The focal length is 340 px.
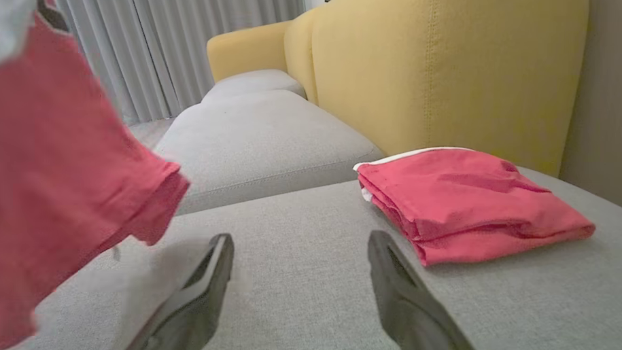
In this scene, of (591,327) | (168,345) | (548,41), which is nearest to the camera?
(168,345)

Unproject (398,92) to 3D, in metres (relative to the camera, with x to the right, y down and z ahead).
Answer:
(0.163, -0.153, 0.662)

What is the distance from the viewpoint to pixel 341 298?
0.241 meters

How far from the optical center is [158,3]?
3243 mm

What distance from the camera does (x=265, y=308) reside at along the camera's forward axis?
238 millimetres

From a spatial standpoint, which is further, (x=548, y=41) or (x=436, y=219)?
(x=548, y=41)

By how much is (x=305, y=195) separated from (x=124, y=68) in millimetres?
3612

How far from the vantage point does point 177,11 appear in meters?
3.291

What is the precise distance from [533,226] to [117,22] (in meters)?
3.874

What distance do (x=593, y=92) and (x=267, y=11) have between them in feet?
10.801

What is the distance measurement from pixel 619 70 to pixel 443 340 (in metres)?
0.706

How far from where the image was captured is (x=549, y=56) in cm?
58.3

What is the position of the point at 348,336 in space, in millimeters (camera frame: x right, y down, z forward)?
(25, 105, 209)

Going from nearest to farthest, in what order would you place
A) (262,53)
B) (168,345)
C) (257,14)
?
(168,345)
(262,53)
(257,14)

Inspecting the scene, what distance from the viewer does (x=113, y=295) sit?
10.75 inches

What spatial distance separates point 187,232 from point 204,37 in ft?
11.362

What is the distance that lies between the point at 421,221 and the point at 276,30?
268.8cm

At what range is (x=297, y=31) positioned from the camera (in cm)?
192.0

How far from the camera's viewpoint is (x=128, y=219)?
0.243m

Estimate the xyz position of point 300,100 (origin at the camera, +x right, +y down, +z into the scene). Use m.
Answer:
(-0.036, -0.253, 1.197)

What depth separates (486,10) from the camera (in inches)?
21.53

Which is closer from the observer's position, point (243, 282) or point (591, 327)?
point (591, 327)

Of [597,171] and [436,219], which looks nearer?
[436,219]
